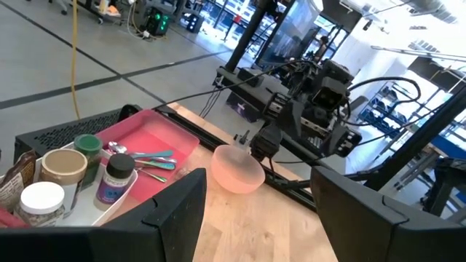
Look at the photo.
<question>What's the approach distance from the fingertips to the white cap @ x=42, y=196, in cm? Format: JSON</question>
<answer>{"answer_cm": 16.3}</answer>
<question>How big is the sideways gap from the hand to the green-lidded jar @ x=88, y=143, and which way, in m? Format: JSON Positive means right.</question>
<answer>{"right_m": -0.273}</answer>
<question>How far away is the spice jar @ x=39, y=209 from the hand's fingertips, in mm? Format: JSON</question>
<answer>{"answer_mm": 326}</answer>
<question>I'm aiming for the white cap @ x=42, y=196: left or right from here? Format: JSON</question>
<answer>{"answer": "left"}</answer>
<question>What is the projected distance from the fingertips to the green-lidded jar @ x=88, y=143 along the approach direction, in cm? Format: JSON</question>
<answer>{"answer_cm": 29.0}</answer>
